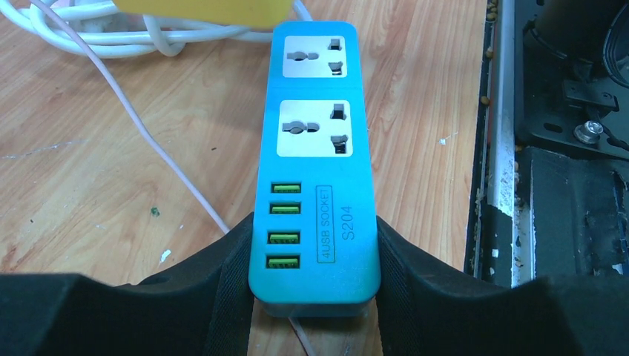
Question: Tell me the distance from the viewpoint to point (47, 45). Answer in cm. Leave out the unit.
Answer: 23.0

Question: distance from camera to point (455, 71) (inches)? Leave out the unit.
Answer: 8.9

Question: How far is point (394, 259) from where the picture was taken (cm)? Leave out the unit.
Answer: 9.1

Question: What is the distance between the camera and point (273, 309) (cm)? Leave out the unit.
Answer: 11.6

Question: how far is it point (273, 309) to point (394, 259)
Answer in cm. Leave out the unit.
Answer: 5.2

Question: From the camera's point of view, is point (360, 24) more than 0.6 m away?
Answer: No.

